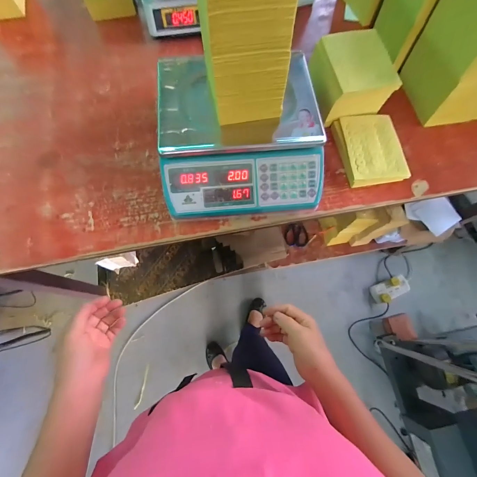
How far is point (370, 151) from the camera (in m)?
0.511
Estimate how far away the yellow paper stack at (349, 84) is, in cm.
52.4
